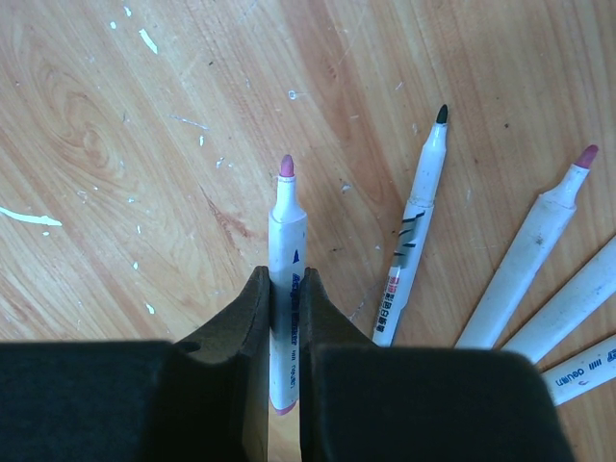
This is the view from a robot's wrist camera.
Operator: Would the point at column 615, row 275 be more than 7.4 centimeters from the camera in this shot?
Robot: Yes
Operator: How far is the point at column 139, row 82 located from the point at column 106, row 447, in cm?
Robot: 13.9 centimeters
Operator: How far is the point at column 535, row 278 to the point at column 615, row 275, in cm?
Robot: 2.5 centimeters
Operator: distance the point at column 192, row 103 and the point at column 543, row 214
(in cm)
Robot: 13.3 centimeters
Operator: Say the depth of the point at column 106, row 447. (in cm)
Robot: 2.9 centimeters
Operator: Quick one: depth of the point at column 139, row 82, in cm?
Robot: 13.9 centimeters
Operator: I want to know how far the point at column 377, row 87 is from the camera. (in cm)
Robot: 12.7 centimeters
